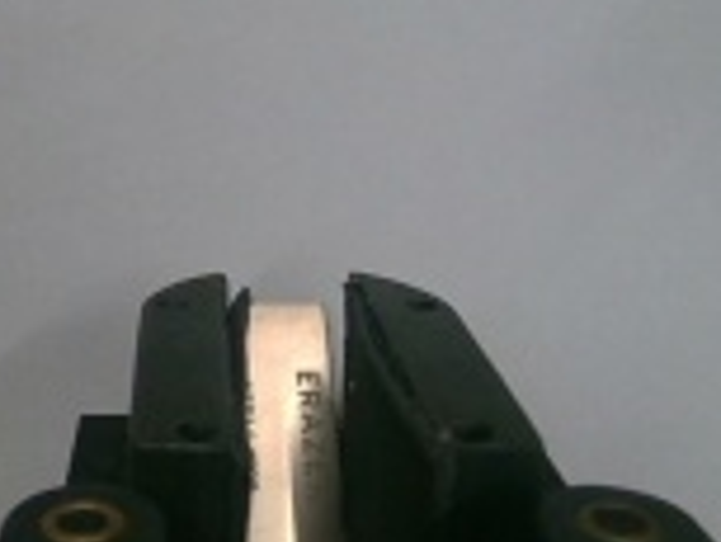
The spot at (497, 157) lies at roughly 5.5 inches from the camera.
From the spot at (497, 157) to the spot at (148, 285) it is 2.0 inches.
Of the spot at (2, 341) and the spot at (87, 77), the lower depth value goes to the spot at (2, 341).
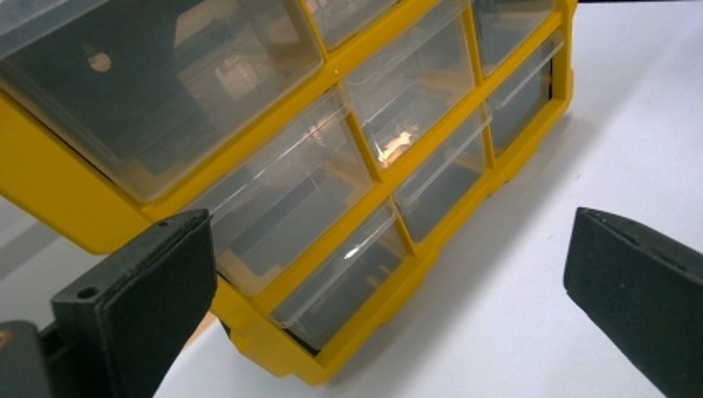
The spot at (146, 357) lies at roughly 2.5 inches from the camera.
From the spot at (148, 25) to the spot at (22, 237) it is 51.9 inches.
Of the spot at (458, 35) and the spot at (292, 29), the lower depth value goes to the spot at (292, 29).
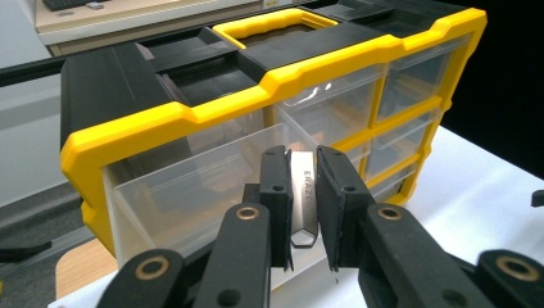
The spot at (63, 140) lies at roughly 6.3 inches from the camera.
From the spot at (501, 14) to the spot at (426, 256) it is 46.2 inches.
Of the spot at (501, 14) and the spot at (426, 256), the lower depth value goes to the spot at (426, 256).
